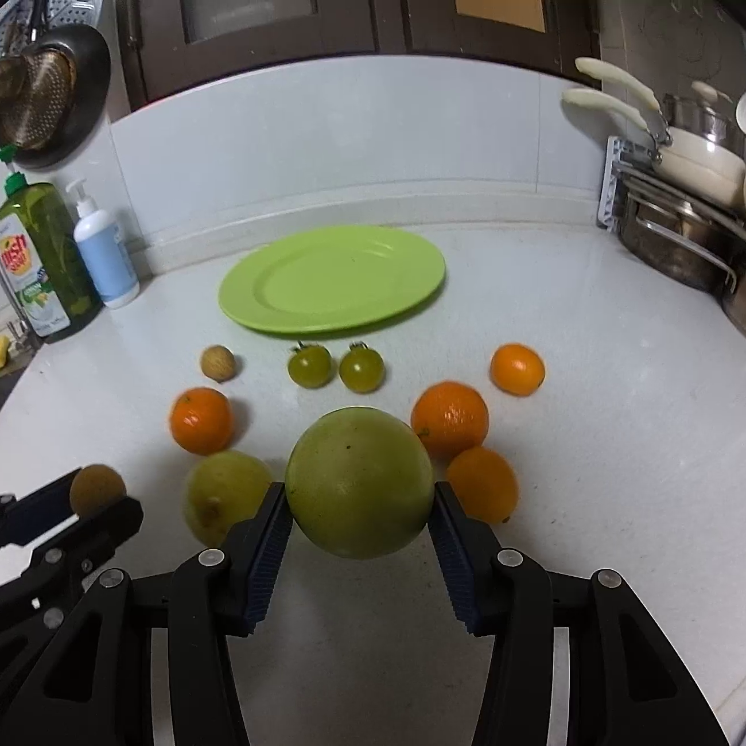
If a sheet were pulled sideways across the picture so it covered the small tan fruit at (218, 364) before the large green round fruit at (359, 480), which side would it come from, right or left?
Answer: left
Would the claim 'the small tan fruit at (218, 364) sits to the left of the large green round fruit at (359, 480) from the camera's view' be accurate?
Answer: yes
